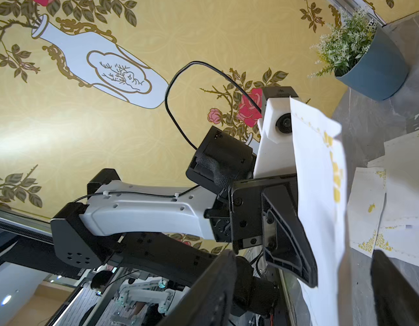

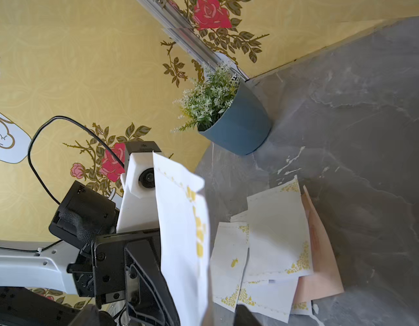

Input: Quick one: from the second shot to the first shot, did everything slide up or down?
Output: up
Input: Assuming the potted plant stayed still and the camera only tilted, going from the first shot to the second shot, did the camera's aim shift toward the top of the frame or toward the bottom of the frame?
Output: toward the top of the frame
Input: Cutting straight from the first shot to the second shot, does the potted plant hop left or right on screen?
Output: left
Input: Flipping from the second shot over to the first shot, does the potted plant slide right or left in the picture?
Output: right
